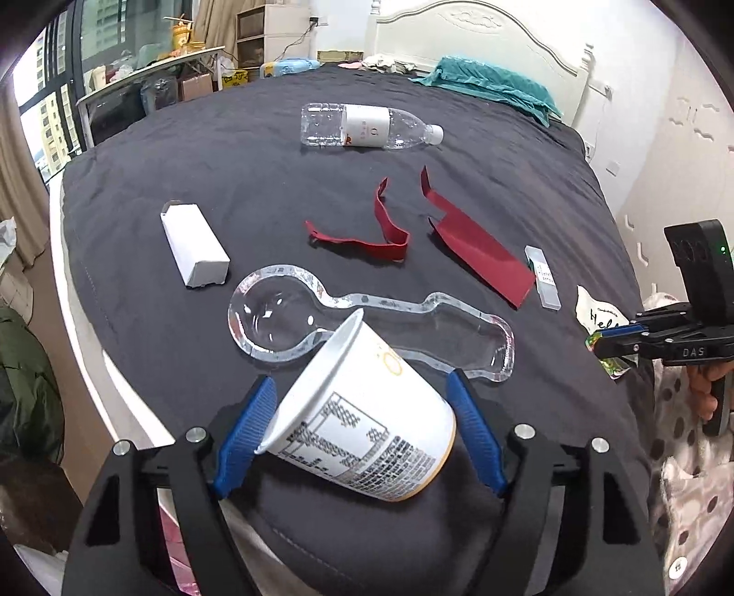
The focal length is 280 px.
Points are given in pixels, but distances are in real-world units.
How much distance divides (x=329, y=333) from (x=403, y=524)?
0.11m

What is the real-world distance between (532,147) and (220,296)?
2.522ft

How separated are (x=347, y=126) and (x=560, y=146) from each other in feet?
2.77

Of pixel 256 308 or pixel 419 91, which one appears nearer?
pixel 256 308

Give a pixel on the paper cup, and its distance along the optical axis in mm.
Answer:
(362, 412), 79 mm

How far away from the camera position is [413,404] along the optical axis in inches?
3.45

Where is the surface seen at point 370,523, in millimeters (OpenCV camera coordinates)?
(3, 88, 90)

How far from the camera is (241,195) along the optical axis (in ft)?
0.84

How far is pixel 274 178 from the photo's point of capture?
28.2 cm

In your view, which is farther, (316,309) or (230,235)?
(230,235)

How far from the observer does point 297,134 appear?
387 millimetres

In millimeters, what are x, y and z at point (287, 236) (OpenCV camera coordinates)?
(-61, -58, 219)

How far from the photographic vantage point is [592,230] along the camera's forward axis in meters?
0.31

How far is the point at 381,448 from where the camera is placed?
8.0 centimetres

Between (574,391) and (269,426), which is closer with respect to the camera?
(269,426)

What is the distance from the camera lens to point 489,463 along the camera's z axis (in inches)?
2.62

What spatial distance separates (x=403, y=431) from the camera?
83mm

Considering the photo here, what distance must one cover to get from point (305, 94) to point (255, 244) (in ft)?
2.40
